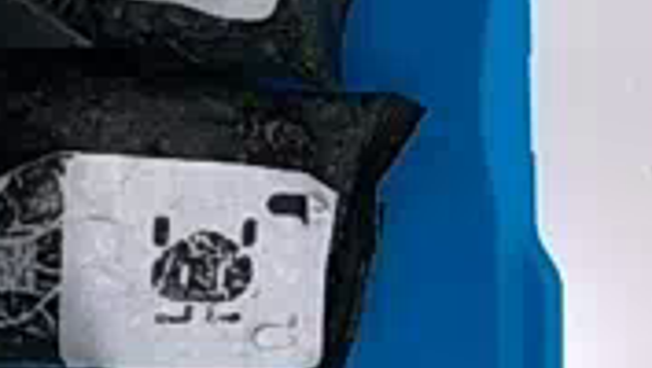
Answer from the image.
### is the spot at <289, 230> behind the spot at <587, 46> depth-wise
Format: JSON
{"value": false}

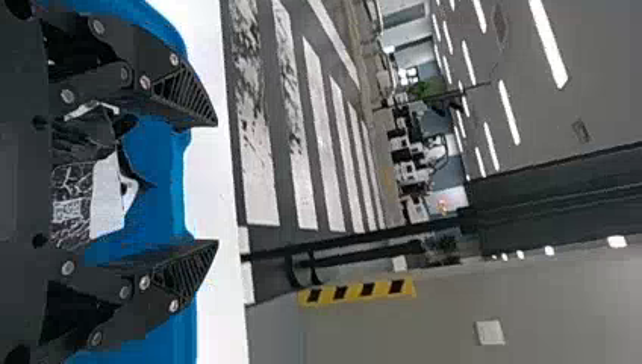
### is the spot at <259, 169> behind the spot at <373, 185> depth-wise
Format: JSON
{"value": false}

